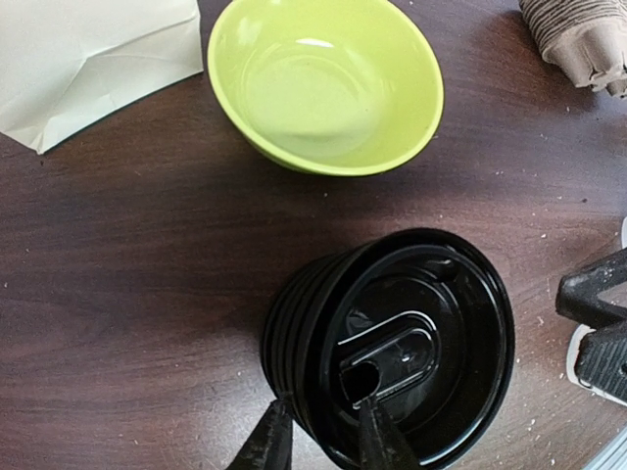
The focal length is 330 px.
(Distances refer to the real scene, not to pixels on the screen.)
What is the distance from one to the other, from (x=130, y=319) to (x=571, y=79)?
410mm

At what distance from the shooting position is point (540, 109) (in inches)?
9.64

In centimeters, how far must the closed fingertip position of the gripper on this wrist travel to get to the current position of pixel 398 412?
3.9

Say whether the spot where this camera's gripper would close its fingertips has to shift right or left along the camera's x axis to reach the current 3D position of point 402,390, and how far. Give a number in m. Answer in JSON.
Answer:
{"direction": "right", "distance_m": 0.029}

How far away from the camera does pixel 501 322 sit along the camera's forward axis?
11.7cm

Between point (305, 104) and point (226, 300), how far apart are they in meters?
0.114

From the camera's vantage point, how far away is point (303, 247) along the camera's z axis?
17.4cm

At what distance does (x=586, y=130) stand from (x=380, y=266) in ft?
1.150

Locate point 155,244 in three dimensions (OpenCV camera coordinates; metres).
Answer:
(-0.085, 0.000, 0.153)

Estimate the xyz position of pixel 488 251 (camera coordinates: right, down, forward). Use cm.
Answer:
(11.5, 0.5, 21.0)

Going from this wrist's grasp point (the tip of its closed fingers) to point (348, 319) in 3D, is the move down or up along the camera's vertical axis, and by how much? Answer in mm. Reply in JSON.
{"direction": "up", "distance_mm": 27}

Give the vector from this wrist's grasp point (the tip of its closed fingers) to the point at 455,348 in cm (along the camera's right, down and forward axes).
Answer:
(5.5, -0.8, 3.5)

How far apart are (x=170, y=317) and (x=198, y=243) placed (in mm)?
41

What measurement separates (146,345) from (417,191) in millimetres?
179

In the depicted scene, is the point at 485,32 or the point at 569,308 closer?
the point at 569,308

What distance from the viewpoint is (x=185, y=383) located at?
0.152 meters

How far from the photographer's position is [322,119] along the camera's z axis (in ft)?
0.573

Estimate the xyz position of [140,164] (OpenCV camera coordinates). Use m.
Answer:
(-0.097, -0.042, 0.153)

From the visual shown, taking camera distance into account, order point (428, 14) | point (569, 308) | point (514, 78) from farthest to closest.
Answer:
1. point (514, 78)
2. point (428, 14)
3. point (569, 308)

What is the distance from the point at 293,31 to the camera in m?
0.159

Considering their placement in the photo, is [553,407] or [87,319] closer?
[87,319]

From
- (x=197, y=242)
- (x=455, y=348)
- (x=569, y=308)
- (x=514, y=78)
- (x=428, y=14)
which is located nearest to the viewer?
(x=569, y=308)

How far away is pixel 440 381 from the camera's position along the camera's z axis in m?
0.125

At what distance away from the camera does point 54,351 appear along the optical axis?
0.131 metres

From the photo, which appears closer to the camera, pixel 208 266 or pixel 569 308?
pixel 569 308

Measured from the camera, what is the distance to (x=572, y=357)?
230mm

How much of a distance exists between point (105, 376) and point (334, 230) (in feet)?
0.493
